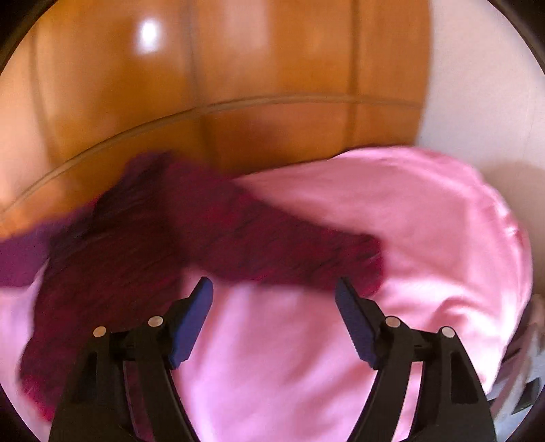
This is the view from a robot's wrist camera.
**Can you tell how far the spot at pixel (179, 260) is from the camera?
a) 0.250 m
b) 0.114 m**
a

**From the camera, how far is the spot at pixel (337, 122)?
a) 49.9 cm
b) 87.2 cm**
a

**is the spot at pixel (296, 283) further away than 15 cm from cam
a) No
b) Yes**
b

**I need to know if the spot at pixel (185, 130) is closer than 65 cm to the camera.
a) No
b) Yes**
b

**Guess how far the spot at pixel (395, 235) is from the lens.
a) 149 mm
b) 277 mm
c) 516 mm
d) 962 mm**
b

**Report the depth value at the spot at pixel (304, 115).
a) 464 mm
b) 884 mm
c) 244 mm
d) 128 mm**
a

